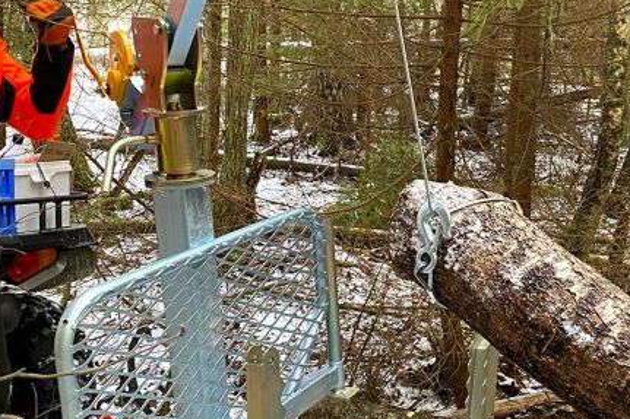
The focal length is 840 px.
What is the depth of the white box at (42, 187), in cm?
361.7
